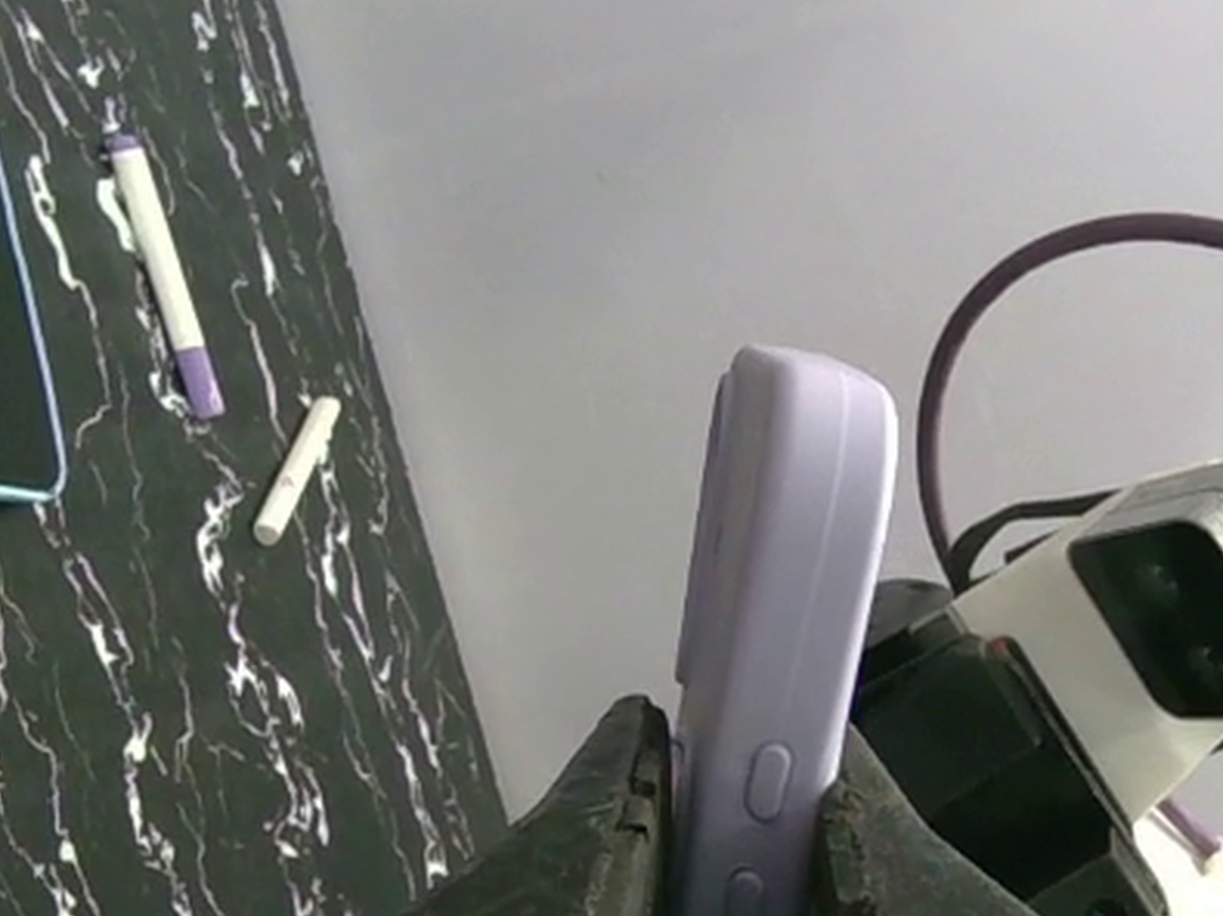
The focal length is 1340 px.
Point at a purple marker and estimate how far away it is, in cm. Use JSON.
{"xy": [131, 165], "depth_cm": 56.4}
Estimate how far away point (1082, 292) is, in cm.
78.5
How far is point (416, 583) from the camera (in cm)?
77.4
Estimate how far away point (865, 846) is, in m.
0.099
